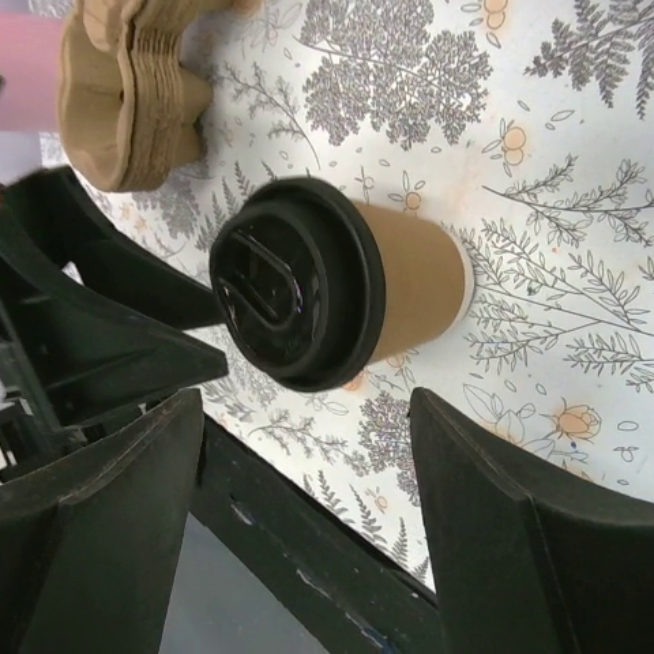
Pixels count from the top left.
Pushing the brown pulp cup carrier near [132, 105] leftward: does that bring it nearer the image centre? no
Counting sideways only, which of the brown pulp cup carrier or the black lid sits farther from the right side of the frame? the brown pulp cup carrier
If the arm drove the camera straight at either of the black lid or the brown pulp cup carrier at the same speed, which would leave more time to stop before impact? the brown pulp cup carrier
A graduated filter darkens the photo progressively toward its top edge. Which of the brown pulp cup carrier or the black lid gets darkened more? the brown pulp cup carrier
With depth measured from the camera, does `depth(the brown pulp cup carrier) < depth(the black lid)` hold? no
